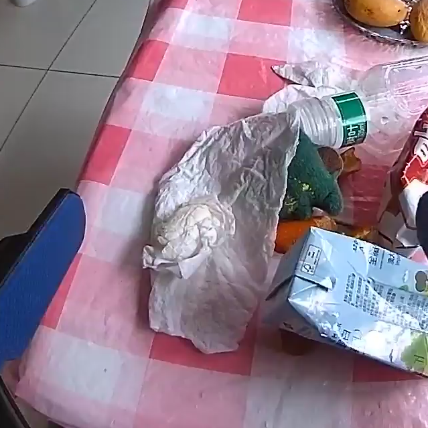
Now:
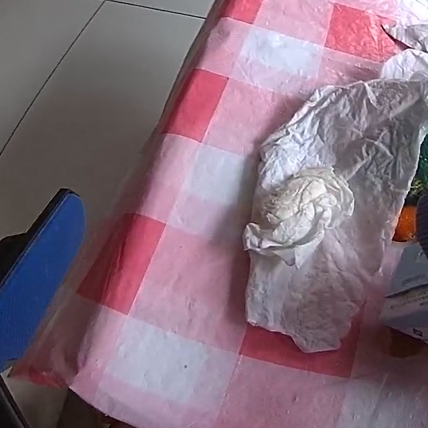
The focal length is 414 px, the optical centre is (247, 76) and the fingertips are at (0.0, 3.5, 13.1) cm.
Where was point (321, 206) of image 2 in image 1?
[205, 227]
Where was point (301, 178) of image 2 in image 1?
[188, 206]
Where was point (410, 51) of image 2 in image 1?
[293, 86]
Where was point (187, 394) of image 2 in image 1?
[108, 395]
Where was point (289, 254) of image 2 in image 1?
[177, 268]
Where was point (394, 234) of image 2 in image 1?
[274, 247]
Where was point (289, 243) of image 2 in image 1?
[177, 259]
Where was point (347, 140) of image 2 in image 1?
[229, 171]
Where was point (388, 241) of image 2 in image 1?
[270, 253]
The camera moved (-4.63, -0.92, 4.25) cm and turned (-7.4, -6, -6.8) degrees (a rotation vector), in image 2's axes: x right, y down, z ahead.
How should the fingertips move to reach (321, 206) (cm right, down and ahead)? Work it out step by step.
In image 1: (205, 227)
Lens distortion: too large to triangulate
Depth by eye ≈ 20.3 cm
Right of the camera ≈ 3.8 cm
Down from the camera ≈ 6.7 cm
Offset = (right, down, depth) - fingertips = (3.8, 6.7, 20.3) - (0.0, 3.5, 13.1) = (3.8, 3.2, 7.2) cm
Between the fingers? no
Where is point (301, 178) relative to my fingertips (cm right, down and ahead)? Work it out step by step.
In image 1: (188, 206)
Lens distortion: too large to triangulate
Depth by eye ≈ 21.5 cm
Right of the camera = (x - centre x) × depth / focal length = (301 - 247) × 21.5 / 414 = 2.8 cm
Down from the camera = (y - centre y) × depth / focal length = (178 - 76) × 21.5 / 414 = 5.3 cm
Offset = (right, down, depth) - fingertips = (2.8, 5.3, 21.5) - (0.0, 3.5, 13.1) = (2.8, 1.8, 8.4) cm
Between the fingers? no
